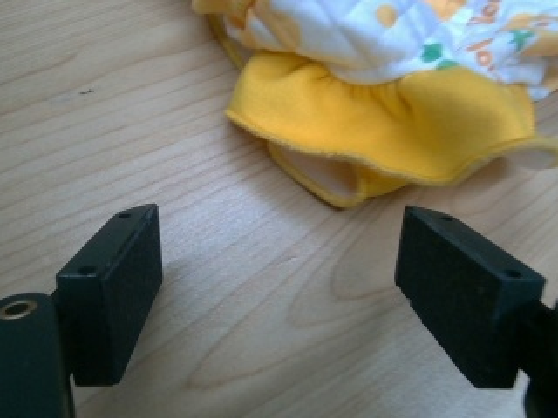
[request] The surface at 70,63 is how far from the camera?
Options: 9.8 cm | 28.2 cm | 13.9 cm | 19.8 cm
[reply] 13.9 cm
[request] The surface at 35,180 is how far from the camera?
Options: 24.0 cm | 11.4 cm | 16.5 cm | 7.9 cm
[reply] 11.4 cm
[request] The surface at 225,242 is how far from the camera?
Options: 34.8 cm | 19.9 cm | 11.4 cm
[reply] 11.4 cm
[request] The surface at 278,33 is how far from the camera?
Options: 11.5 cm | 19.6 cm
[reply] 11.5 cm
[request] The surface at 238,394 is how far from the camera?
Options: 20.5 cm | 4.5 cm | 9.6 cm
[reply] 9.6 cm
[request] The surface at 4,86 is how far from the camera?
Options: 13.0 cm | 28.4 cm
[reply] 13.0 cm
